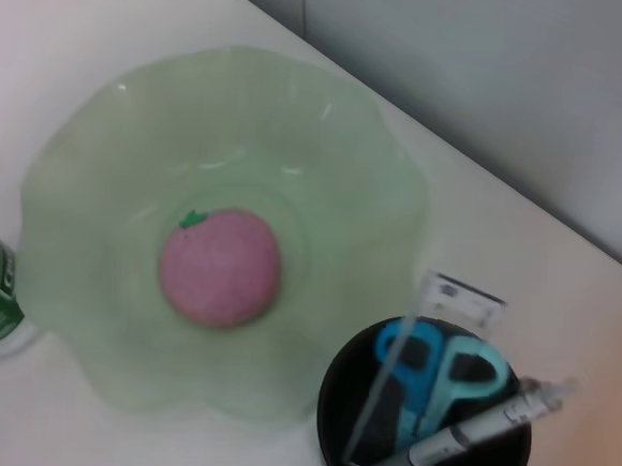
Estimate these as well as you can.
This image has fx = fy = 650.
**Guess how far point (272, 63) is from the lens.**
0.380 m.

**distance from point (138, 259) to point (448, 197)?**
0.191 m.

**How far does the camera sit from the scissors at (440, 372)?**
0.269 m.

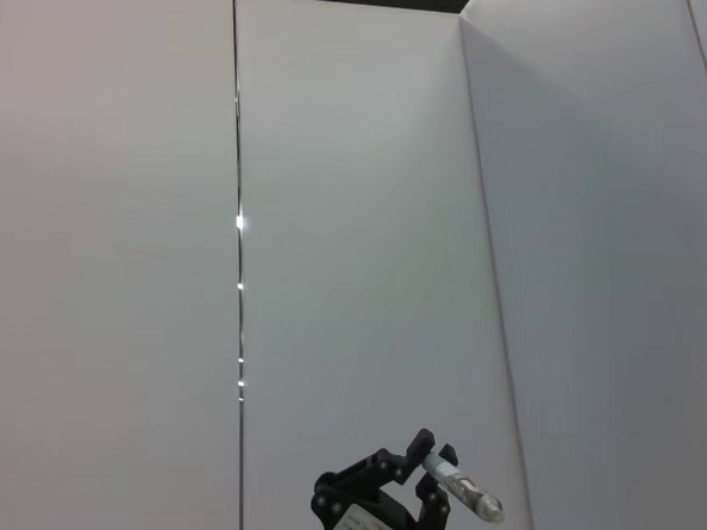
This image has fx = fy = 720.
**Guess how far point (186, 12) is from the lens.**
1.017 m.

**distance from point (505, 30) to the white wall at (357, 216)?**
0.332 m.

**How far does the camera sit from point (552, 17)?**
0.902 m.

